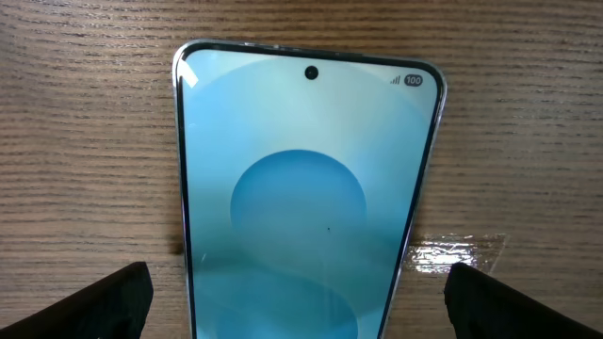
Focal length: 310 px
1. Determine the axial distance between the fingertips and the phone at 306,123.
0.9 cm
